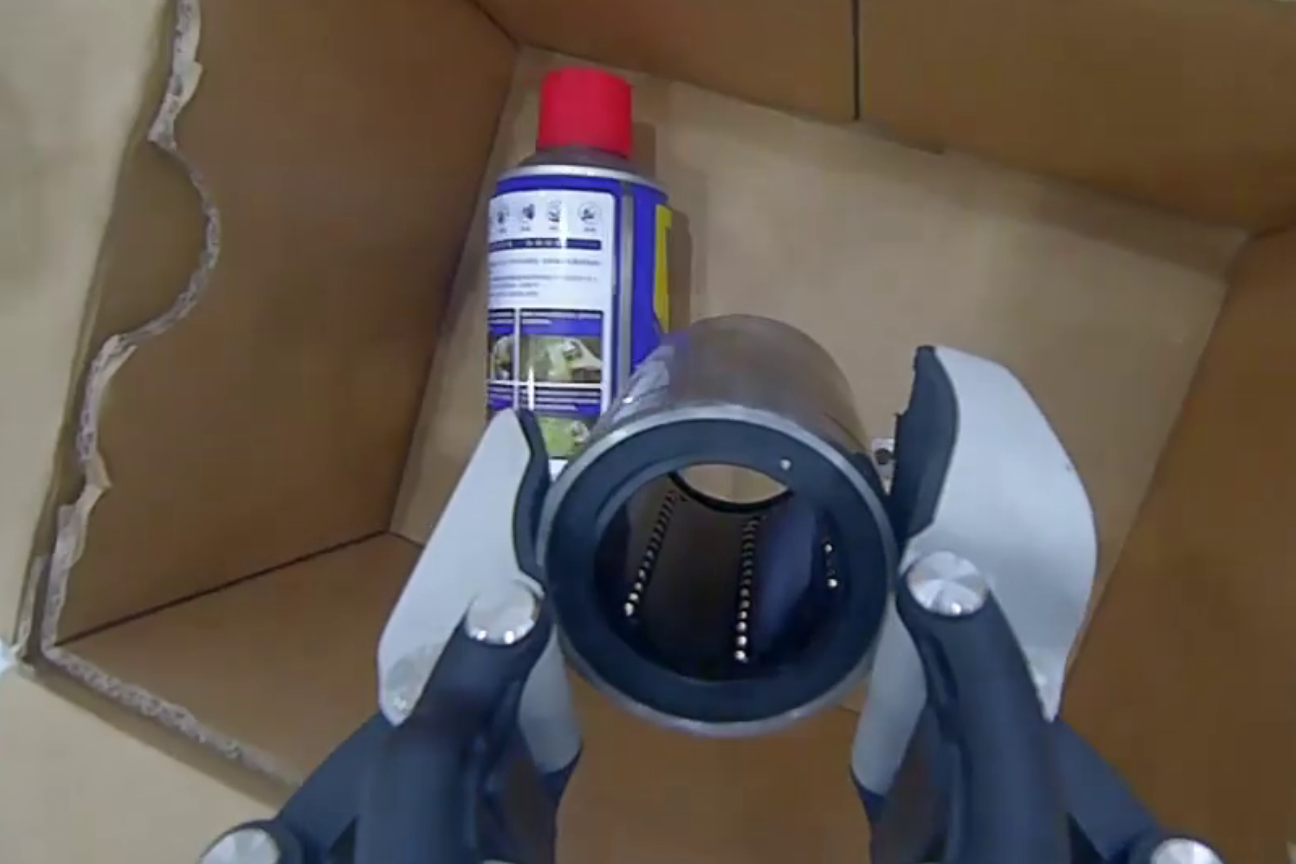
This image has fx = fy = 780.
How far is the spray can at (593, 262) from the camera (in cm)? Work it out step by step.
Actual size ≈ 5.8 cm
Opposite edges: (486, 262), (669, 262)
Apparent size = 669 − 486 = 183 px
Distance = focal length × actual size / apparent size = 780 × 5.8 / 183 = 24.7 cm
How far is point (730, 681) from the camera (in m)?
0.11
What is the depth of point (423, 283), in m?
0.30
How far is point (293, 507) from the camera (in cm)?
27.6
